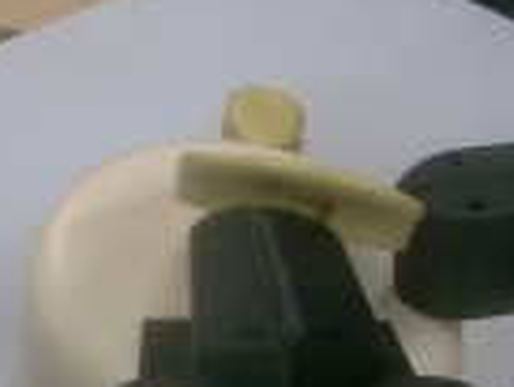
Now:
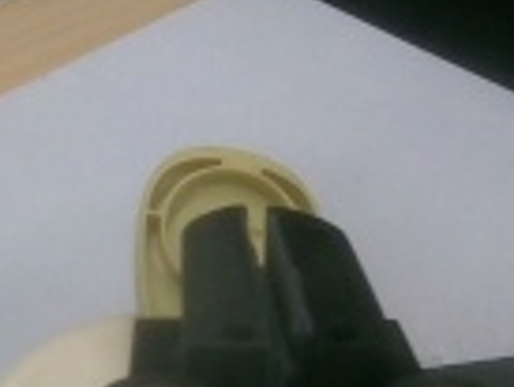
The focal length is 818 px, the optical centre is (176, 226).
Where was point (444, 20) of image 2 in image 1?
out of view
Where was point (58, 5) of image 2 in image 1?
out of view
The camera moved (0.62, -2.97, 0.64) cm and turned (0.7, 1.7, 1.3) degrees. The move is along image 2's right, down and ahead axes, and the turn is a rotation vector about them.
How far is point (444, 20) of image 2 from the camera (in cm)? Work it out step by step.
Same point in image 1: out of view, so can't triangulate
Depth by eye ≈ 76.4 cm
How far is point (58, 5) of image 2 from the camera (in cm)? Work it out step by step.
Same point in image 1: out of view, so can't triangulate
Depth by eye ≈ 52.0 cm
